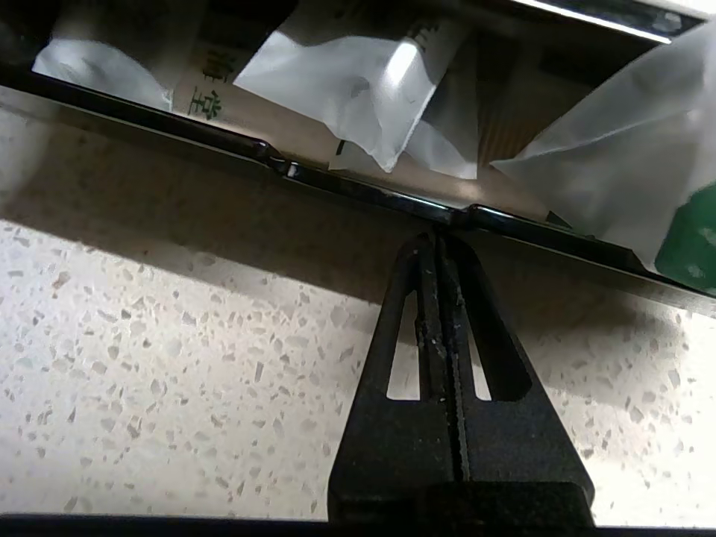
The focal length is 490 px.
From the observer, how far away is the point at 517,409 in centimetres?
7.9

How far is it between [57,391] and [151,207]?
66 mm

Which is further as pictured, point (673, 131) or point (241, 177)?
point (241, 177)

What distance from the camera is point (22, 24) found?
130 millimetres

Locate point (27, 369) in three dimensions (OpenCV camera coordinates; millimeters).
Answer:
(-106, 33, 163)

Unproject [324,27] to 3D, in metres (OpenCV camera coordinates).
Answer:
(-0.007, -0.052, 0.106)

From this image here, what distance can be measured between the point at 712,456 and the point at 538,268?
84mm

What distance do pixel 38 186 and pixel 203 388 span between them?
0.085 meters

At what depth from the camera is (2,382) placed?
163 mm

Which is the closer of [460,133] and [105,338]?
[460,133]

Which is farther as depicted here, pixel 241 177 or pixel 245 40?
pixel 241 177

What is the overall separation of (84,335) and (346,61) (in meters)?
0.123

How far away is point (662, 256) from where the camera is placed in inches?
3.26

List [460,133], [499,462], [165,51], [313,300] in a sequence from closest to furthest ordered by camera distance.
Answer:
[499,462] < [460,133] < [165,51] < [313,300]

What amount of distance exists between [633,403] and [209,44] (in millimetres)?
167

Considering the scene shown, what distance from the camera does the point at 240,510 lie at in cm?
15.6

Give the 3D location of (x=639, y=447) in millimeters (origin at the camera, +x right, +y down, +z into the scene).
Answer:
(91, 58, 150)

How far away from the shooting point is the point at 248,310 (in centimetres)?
15.9

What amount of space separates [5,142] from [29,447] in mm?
99

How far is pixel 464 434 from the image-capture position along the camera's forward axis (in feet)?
0.243

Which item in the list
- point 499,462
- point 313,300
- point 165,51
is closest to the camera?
point 499,462

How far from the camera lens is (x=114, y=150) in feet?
0.538

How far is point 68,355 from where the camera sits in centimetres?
16.2
